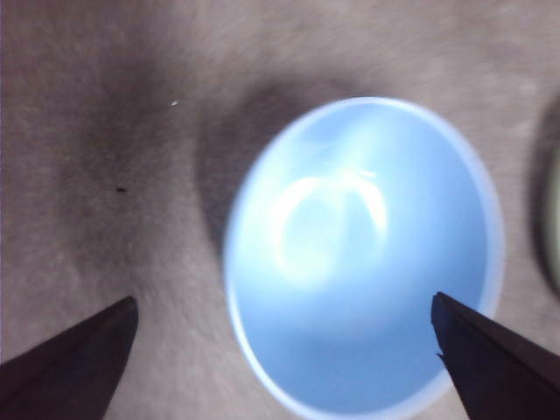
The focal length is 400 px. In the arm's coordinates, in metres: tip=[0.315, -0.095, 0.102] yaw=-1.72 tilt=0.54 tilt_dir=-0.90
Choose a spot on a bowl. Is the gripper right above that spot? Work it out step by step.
Bowl: pixel (362, 255)
Where the gripper would land: (227, 273)
Offset right in the picture ~ 0.078 m
Offset up in the picture ~ 0.007 m
Picture right, in the arm's axes = (cos(yaw), sin(yaw)) = (cos(-1.72), sin(-1.72)) = (-0.149, -0.989)
Picture up, in the arm's axes = (-sin(yaw), cos(yaw)) = (0.989, -0.149)
Move = offset right * picture right + offset up * picture up = 0.078 * (-0.149, -0.989) + 0.007 * (0.989, -0.149) = (-0.005, -0.078) m
New position = tip + move = (0.315, -0.095) + (-0.005, -0.078) = (0.310, -0.173) m
Length of the move = sqrt((-0.005)**2 + (-0.078)**2) = 0.078 m
Lined up (within 0.02 m)? 0.078 >= 0.02, so no
